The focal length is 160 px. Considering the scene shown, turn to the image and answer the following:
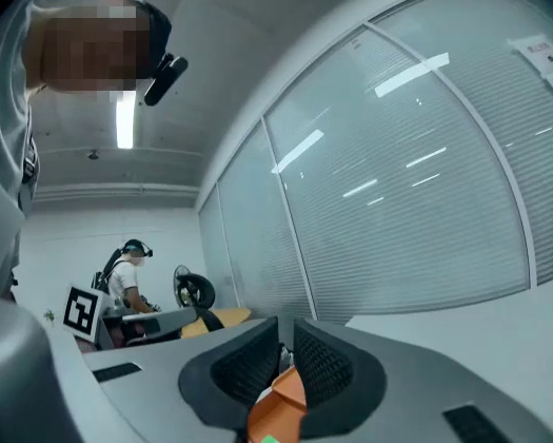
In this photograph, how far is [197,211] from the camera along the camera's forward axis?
3.115 metres

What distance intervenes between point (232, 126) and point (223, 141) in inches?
10.95

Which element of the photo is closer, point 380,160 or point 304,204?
point 380,160

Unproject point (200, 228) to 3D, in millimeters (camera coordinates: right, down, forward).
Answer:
(-1532, 122, 3055)

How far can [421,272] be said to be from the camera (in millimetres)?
520

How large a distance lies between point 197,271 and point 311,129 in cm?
297.4

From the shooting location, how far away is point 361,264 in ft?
2.431

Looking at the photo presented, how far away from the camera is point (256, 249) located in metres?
1.482

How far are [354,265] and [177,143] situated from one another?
373.7cm

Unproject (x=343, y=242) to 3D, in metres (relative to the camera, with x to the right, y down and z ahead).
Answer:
(0.371, 0.110, 0.824)

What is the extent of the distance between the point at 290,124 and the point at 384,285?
1254 millimetres

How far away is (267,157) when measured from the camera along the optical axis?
1368 millimetres

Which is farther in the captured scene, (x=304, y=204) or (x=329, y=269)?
(x=304, y=204)

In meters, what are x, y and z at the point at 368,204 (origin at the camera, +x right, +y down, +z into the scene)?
(0.457, -0.093, 0.729)

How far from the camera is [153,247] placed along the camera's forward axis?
258.0 centimetres

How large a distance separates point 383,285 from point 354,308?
225mm

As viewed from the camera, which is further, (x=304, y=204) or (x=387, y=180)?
(x=304, y=204)

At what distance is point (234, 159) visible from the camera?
6.141 feet

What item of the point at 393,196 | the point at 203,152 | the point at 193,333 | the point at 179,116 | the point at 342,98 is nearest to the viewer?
the point at 393,196

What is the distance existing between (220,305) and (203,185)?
7.023 ft

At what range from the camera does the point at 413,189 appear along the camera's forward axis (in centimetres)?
56.5

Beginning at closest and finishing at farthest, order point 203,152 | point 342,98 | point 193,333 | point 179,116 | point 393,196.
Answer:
1. point 393,196
2. point 342,98
3. point 193,333
4. point 179,116
5. point 203,152

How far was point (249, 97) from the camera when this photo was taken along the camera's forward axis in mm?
1671
